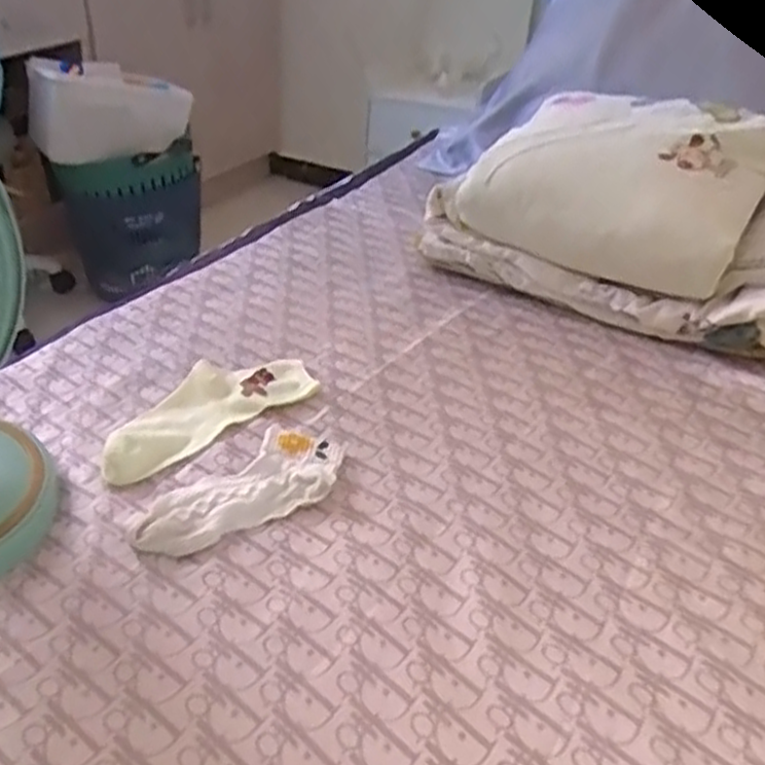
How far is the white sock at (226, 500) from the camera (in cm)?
63.2
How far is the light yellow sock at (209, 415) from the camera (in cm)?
71.9
